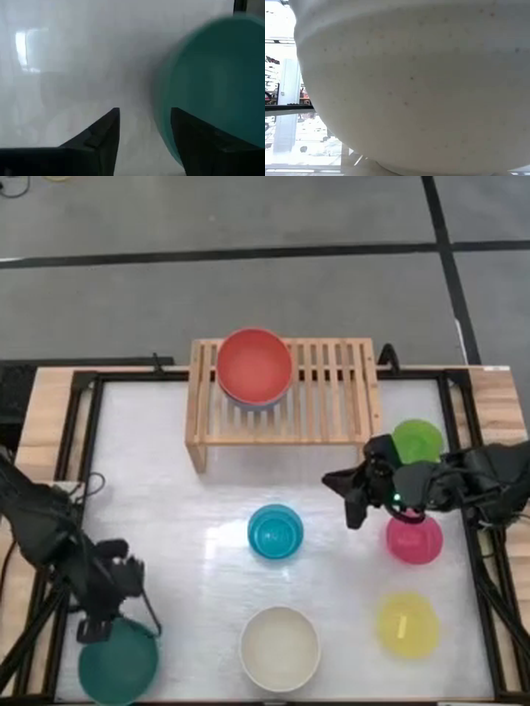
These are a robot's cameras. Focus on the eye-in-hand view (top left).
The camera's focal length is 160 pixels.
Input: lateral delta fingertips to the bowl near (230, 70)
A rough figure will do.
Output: 13 cm right.
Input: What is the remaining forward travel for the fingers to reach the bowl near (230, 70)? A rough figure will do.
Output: About 13 cm.
